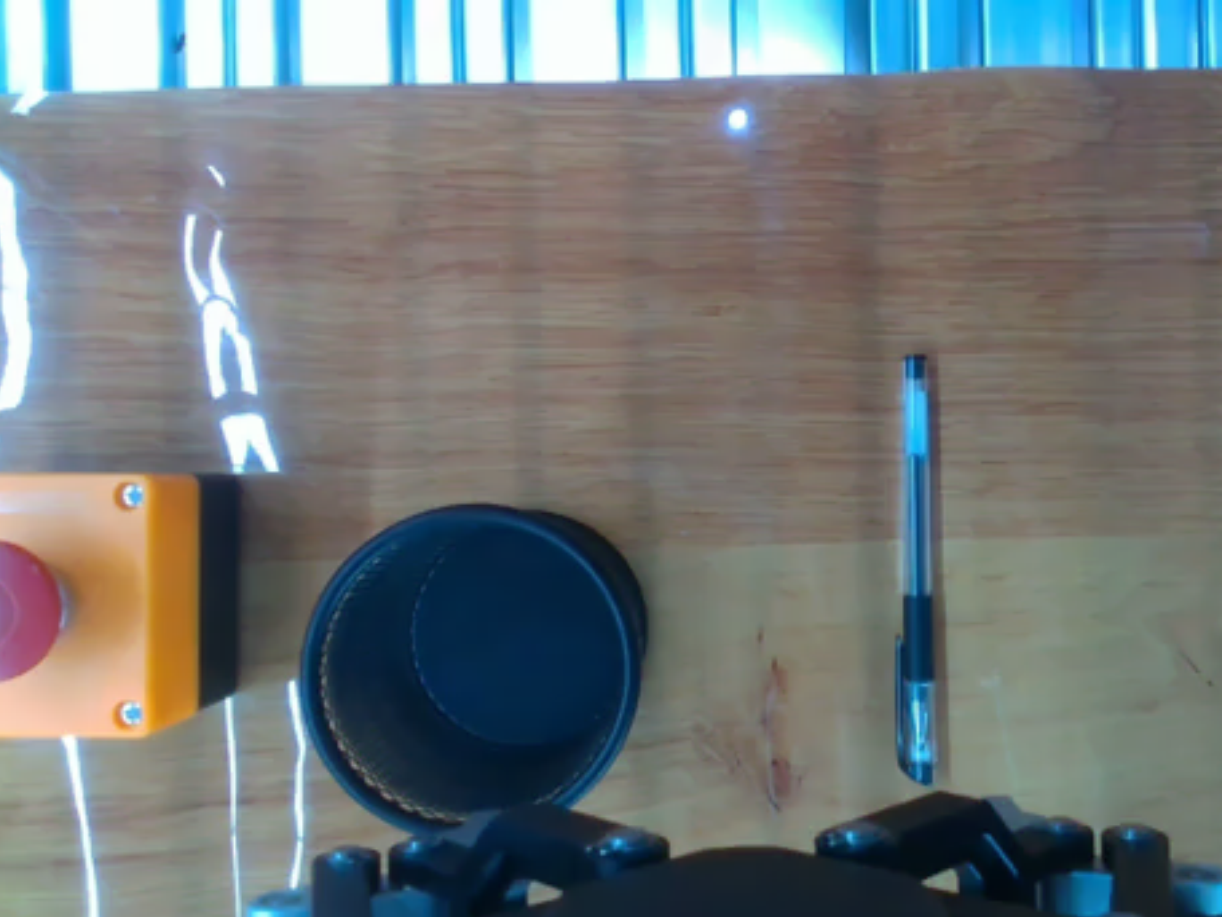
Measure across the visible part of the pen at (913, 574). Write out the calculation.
Real size ≈ 14.3 cm
Edge pixels: (909, 358), (917, 781)
Apparent size = √((917 − 909)² + (781 − 358)²) = 423 px
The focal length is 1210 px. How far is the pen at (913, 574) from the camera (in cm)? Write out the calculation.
Depth = focal length × real size / apparent size = 1210 × 14.3 / 423 = 40.9 cm
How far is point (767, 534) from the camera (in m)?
0.41
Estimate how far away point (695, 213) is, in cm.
41.0
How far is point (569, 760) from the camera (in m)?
0.37
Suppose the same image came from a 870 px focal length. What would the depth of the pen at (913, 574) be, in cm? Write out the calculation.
Depth = focal length × real size / apparent size = 870 × 14.3 / 423 = 29.4 cm
